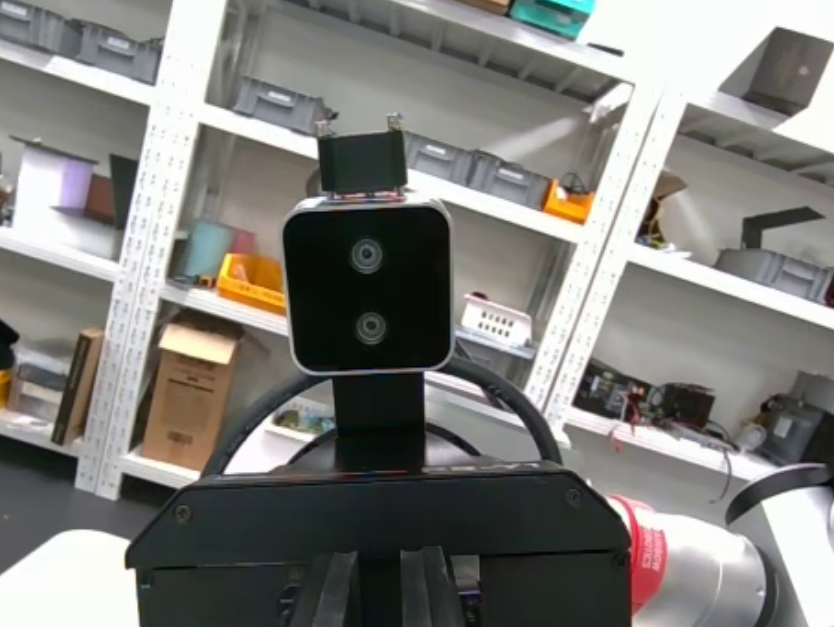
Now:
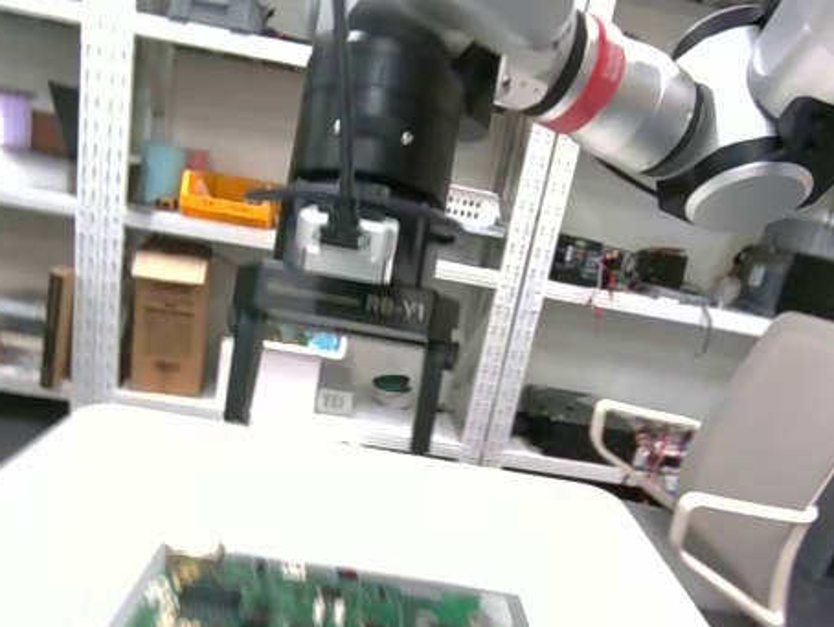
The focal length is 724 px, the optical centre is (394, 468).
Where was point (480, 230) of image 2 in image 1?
[509, 349]
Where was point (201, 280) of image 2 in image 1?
[226, 360]
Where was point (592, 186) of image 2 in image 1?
[627, 316]
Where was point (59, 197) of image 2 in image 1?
[102, 262]
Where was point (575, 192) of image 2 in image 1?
[610, 322]
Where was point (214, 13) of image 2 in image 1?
[278, 113]
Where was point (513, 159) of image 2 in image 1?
[551, 283]
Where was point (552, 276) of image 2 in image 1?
[575, 403]
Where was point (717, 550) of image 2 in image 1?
out of view
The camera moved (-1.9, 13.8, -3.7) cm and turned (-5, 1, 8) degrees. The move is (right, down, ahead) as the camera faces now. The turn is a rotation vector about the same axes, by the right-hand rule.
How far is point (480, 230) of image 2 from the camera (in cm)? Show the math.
Match in image 1: (509, 349)
Lens distortion: small
Without the rotation = (509, 349) rotated by (5, -1, -8) degrees = (476, 269)
Shift in y = 269 - 230 = 39 px
Pixels from centre = 269 - 468 = -199 px
Depth = (focal length * move down - pixels from centre * move ahead) / shift = (724 * 13.8 - (-199) * (-3.7)) / 39 = (9991.2 - 736.3) / 39 = 9254.9 / 39 = 237.3 cm
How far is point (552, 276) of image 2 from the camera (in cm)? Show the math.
Match in image 1: (575, 403)
Lens distortion: small
Without the rotation = (575, 403) rotated by (5, -1, -8) degrees = (549, 315)
Shift in y = 315 - 276 = 39 px
Pixels from centre = 315 - 468 = -153 px
Depth = (focal length * move down - pixels from centre * move ahead) / shift = (724 * 13.8 - (-153) * (-3.7)) / 39 = (9991.2 - 566.1) / 39 = 9425.1 / 39 = 241.7 cm
